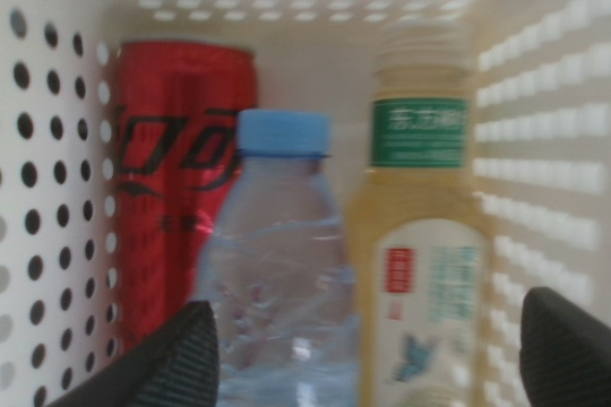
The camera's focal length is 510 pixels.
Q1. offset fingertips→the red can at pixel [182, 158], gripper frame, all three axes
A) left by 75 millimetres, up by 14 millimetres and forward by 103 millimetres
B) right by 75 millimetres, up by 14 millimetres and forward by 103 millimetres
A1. A

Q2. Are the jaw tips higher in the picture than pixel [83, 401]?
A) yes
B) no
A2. A

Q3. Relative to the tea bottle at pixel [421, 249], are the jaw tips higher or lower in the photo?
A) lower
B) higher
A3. A

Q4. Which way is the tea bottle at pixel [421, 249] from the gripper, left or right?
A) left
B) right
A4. B

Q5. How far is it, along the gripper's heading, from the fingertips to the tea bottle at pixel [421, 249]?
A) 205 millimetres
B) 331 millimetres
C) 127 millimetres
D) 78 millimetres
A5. D

